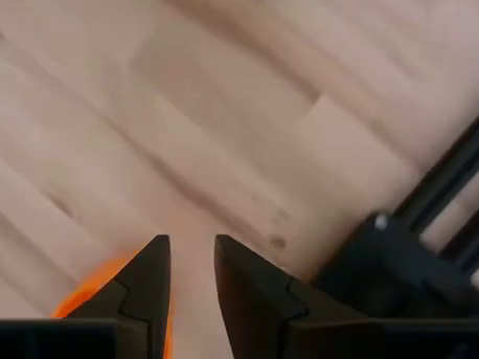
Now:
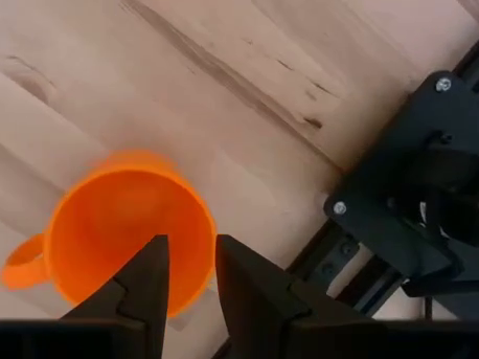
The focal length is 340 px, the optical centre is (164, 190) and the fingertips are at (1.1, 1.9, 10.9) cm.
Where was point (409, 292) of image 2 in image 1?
out of view
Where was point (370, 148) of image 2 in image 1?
[323, 268]
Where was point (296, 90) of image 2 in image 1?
[264, 217]
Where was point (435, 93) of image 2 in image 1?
[375, 229]
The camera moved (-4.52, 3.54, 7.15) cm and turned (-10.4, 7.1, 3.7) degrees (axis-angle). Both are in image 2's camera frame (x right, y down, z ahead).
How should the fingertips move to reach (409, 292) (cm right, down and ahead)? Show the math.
Match in image 1: out of view, so can't triangulate
Depth by eye: about 25.7 cm
Right of the camera: about 18.8 cm
Down from the camera: about 7.8 cm
From the fingertips = (right, down, depth) - fingertips = (18.8, 7.8, 25.7) - (1.1, 1.9, 10.9) = (17.7, 5.9, 14.8) cm
If I closed now, would that point be between the fingertips? no
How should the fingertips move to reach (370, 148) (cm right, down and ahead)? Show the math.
Match in image 1: (323, 268)
Lens distortion: small
With the camera's turn undone = (323, 268) rotated by (10.4, -7.1, -3.7) degrees = (274, 194)
Parallax in x = 274 - 370 = -96 px
Pixels from centre = 274 - 164 = 110 px
Depth = (focal length * move right - pixels from centre * move ahead) / parallax = (340 * (-4.52) - 110 * 7.15) / (-96) = (-1536.8 - 786.5) / (-96) = -2323.3 / (-96) = 24.2 cm
Right of the camera: about 14.8 cm
Down from the camera: about -3.1 cm
From the fingertips = (right, down, depth) - fingertips = (14.8, -3.1, 24.2) - (1.1, 1.9, 10.9) = (13.7, -5.0, 13.3) cm
If I closed now, would that point be between the fingertips? no
